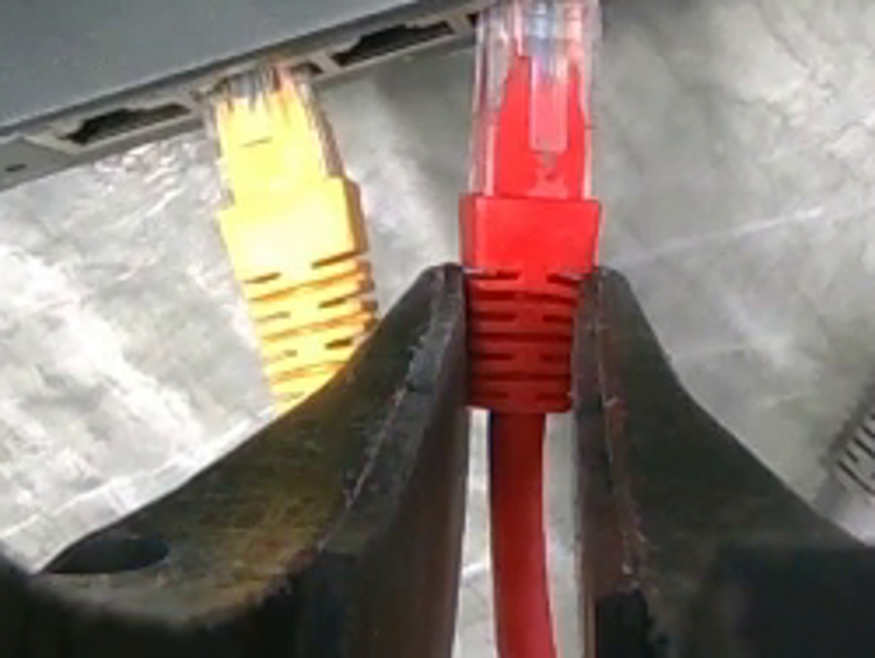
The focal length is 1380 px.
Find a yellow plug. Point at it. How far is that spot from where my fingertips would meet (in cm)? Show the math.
Where the fingertips would meet: pixel (519, 304), depth ≈ 14.9 cm
Yellow plug: pixel (288, 225), depth ≈ 14.7 cm
Forward = object depth - fingertip depth = 14.7 - 14.9 = -0.2 cm
Right of the fingertips ≈ -2.5 cm
Down from the fingertips ≈ -0.9 cm
Straight-line distance = sqrt(forward^2 + right^2 + down^2) = sqrt((-0.2)^2 + (-2.5)^2 + (-0.9)^2) = 2.7 cm
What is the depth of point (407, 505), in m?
0.09
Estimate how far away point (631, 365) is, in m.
0.11
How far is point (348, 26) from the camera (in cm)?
14.2
